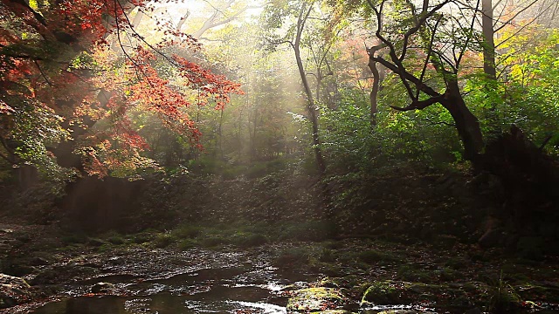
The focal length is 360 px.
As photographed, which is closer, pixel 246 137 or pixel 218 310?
pixel 218 310

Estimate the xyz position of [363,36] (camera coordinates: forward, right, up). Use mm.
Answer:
(21062, 4871, 6991)

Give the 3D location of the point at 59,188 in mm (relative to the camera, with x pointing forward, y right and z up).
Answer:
(16469, -9927, -1441)

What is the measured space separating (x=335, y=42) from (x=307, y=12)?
2125 mm

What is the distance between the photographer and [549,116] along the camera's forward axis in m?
10.2

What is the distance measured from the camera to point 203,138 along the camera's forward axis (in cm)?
2197

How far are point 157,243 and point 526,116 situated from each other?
13.0 metres

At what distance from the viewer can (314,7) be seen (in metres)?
16.7

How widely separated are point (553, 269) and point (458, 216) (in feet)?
10.0

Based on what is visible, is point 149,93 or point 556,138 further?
point 149,93

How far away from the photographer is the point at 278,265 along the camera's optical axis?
10078 mm

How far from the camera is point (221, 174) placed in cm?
2053

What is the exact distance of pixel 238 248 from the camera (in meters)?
12.8

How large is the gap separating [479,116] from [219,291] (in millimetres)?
9545

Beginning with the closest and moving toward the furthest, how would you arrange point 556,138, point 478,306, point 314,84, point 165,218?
point 478,306 → point 556,138 → point 165,218 → point 314,84

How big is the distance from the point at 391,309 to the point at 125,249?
34.0 ft

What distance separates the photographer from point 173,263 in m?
10.9

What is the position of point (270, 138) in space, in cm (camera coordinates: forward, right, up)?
(2103, -53, 108)

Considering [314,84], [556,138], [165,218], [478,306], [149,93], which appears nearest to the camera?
[478,306]

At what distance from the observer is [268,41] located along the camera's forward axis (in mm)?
16188

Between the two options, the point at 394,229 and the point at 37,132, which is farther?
the point at 394,229

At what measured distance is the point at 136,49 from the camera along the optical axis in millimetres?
10180

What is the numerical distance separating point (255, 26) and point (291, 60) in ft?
17.7
